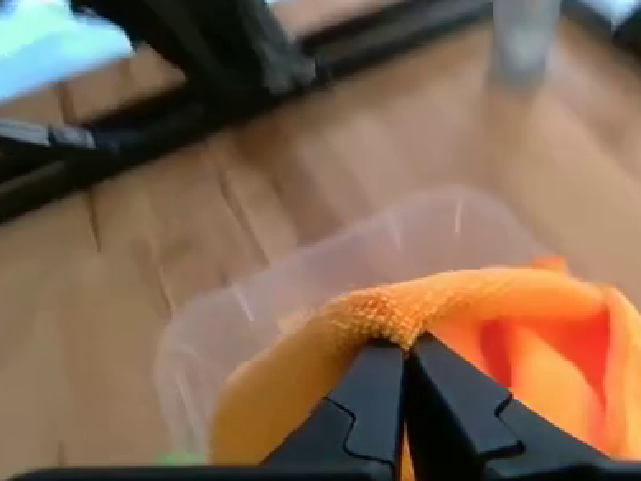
**I'd like the distance from the camera to point [307, 124].**
540 mm

**Of point [66, 376] and point [475, 247], is the latter farther from the camera? Return a boolean.**
false

**Is point [66, 442] farther from the camera than point [544, 168], or is it the other way around?**
point [544, 168]

**camera to point [582, 269] distance pls**
403 mm

**Say the depth of point [633, 114].**
479 mm

**Distance between point [633, 114] and point [544, 168] please**
108 mm

